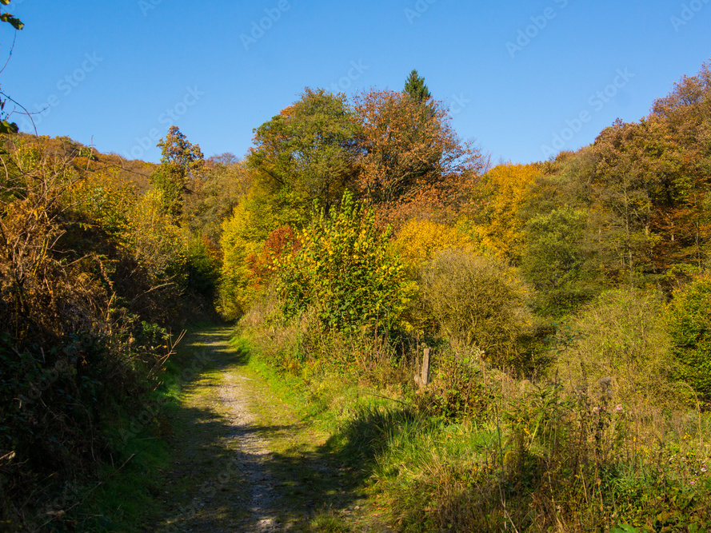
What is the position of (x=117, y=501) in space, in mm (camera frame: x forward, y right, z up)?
(4904, -2515, -2484)

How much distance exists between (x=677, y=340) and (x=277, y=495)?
75.2 feet

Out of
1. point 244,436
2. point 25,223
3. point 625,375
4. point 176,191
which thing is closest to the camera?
point 25,223

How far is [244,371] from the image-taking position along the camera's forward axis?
15052 mm

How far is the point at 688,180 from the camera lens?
105ft

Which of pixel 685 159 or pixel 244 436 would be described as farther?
pixel 685 159

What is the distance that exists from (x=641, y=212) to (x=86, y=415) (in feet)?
122

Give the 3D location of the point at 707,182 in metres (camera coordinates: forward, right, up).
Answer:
(31.85, 25.05, 5.98)

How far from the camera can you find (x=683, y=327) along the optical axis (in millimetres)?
21817

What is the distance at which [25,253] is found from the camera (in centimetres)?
532

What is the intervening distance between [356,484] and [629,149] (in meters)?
36.2

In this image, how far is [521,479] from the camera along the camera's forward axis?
4.33 m

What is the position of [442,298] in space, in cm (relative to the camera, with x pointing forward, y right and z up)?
(2009, 386, -141)

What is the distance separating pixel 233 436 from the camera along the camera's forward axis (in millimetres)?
8204

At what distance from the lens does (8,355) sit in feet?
14.7

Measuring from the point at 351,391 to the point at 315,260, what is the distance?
12.8ft

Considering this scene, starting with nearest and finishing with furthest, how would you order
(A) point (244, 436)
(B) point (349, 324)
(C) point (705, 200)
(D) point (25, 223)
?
(D) point (25, 223) < (A) point (244, 436) < (B) point (349, 324) < (C) point (705, 200)

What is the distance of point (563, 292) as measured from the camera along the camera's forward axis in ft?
106

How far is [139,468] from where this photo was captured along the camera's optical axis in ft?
19.5

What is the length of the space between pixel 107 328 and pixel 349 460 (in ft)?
13.2

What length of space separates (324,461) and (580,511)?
163 inches

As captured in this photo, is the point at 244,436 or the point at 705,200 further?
the point at 705,200

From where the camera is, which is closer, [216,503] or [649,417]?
[649,417]
